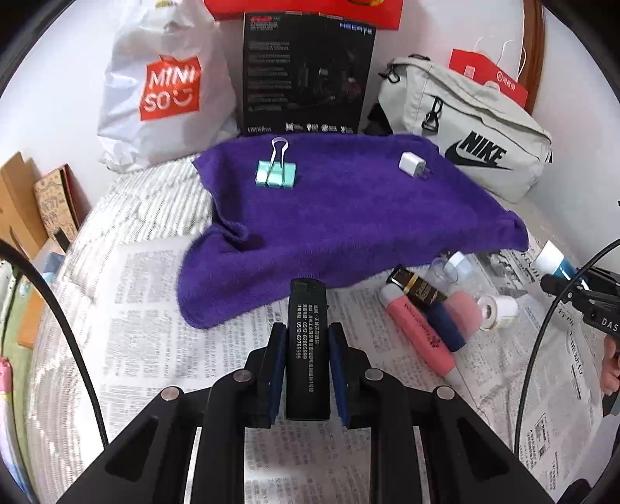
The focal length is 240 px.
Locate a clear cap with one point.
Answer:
(459, 264)

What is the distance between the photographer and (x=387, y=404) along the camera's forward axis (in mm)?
62

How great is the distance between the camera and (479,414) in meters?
0.105

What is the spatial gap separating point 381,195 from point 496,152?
10.81 inches

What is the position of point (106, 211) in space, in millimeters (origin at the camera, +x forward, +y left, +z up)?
(221, 260, 75)

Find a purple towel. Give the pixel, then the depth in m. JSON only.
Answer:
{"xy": [349, 217], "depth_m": 0.221}

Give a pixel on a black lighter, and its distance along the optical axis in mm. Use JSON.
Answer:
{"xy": [307, 345], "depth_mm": 112}

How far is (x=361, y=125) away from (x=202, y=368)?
521 mm

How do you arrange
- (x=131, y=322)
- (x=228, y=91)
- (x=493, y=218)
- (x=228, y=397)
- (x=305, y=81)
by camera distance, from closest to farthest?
(x=228, y=397), (x=131, y=322), (x=493, y=218), (x=228, y=91), (x=305, y=81)

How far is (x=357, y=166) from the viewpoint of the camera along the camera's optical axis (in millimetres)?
295

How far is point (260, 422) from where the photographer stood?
0.065 m

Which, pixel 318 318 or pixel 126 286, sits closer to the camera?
pixel 318 318

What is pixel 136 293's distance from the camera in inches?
5.94

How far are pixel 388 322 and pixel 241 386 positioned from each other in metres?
0.117

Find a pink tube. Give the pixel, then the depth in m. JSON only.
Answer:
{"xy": [417, 333], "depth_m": 0.141}

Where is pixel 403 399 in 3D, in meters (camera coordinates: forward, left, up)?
(0.064, -0.031, -0.042)

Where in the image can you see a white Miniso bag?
(163, 85)

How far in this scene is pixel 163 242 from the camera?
0.609 ft

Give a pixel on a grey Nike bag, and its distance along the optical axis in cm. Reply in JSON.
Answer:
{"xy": [465, 128], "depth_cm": 27.9}

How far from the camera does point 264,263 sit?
141 millimetres

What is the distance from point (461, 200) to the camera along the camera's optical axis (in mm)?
274

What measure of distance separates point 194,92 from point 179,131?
0.206ft

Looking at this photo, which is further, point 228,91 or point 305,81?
point 305,81
